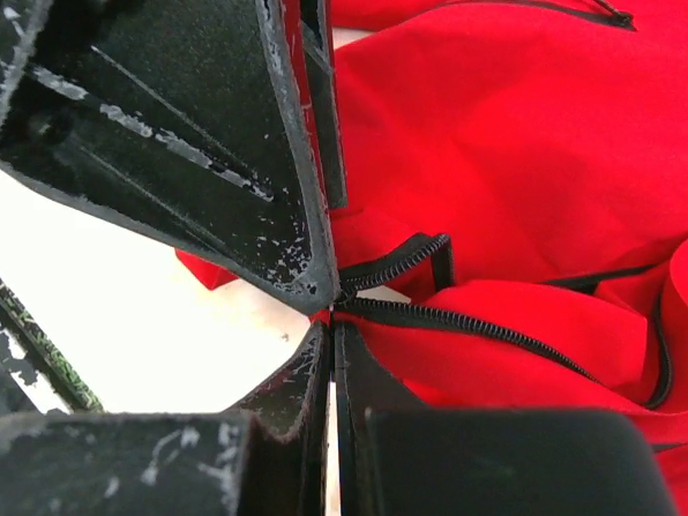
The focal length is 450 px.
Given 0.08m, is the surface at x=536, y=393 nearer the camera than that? no
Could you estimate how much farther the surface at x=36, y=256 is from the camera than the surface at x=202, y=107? about 0.14m
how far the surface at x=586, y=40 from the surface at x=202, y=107 about 0.22m
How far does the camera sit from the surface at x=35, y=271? about 0.23m
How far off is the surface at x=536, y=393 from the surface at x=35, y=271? about 0.24m
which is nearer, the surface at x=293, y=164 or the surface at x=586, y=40 the surface at x=293, y=164
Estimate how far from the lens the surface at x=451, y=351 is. about 0.17m
